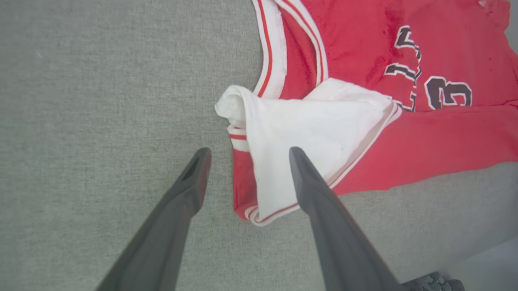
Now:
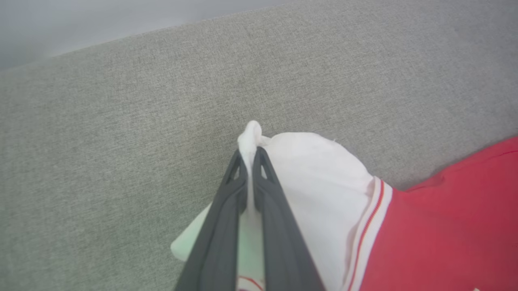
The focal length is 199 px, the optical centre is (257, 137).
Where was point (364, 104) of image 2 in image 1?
out of view
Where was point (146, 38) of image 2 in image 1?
out of view
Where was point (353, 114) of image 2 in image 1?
out of view
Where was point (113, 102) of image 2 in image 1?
out of view
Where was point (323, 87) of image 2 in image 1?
out of view
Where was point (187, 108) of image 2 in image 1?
out of view
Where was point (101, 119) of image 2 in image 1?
out of view
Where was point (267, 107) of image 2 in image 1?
out of view
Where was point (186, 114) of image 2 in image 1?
out of view
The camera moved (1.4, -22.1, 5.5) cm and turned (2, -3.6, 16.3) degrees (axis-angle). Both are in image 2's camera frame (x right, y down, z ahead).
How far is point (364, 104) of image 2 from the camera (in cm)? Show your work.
In image 1: out of view, so can't triangulate
Depth by eye: about 18.6 cm
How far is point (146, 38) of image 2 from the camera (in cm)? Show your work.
In image 1: out of view, so can't triangulate
Depth by eye: about 19.2 cm
